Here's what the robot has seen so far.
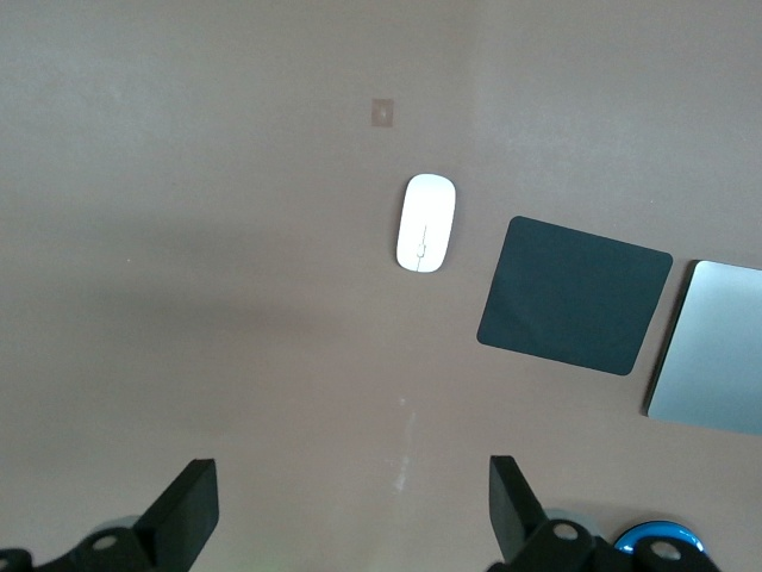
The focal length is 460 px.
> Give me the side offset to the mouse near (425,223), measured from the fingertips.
right 5.7 centimeters
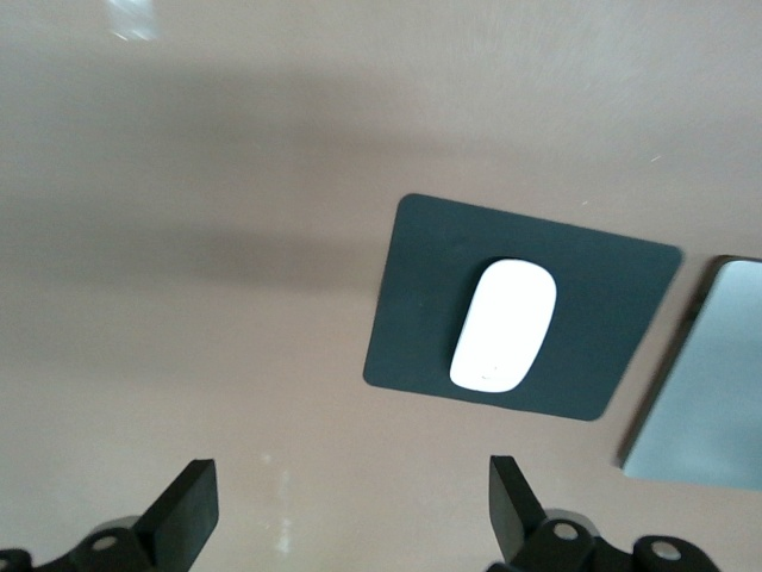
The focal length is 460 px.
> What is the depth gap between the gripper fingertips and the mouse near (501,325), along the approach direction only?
16.8 centimeters
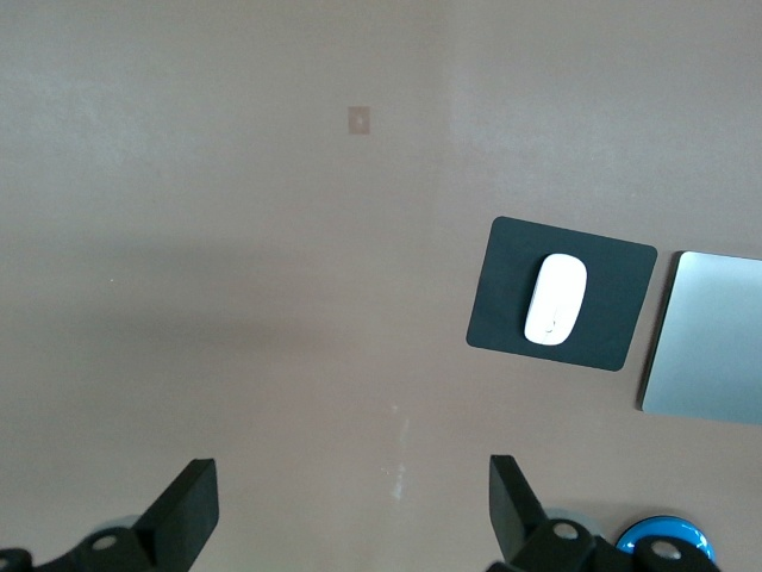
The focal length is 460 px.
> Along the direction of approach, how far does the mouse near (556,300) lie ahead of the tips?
38.3 centimeters
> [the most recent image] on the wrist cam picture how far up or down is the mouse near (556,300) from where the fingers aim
up 1.7 centimeters
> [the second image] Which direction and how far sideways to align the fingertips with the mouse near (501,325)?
right 9.4 centimeters
